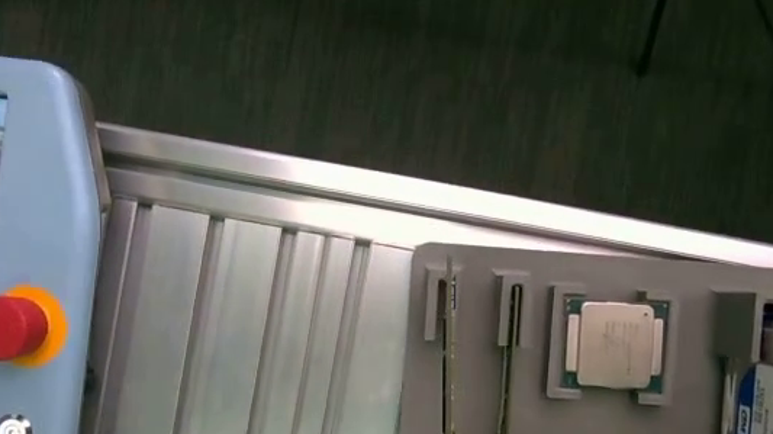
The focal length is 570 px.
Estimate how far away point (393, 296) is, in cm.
30.5
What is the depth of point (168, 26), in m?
1.132
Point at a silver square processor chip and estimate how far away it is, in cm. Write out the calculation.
Position in the image: (617, 330)
Endpoints: (613, 388), (618, 304)
Apparent size = sqrt((618 - 613)**2 + (388 - 304)**2) = 84 px
Actual size ~ 4.2 cm
Depth = focal length * actual size / apparent size = 570 * 4.2 / 84 = 28.5 cm
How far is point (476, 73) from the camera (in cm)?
114.4
